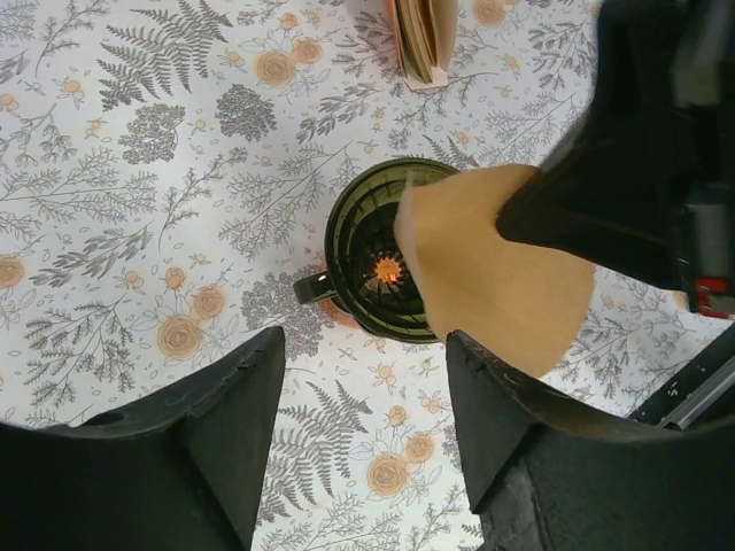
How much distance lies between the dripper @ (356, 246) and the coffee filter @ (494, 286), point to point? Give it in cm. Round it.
10
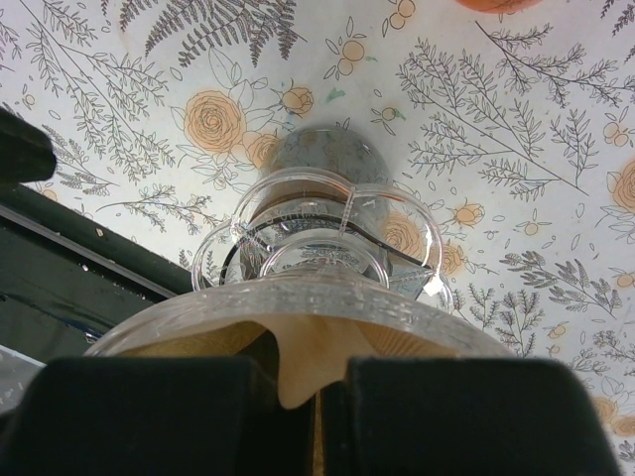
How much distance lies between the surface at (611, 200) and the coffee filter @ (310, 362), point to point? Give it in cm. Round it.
28
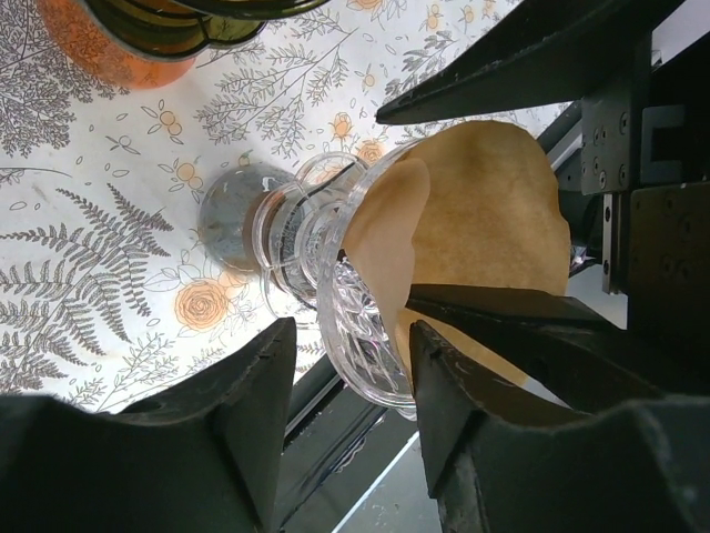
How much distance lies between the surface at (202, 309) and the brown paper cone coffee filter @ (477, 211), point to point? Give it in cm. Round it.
23
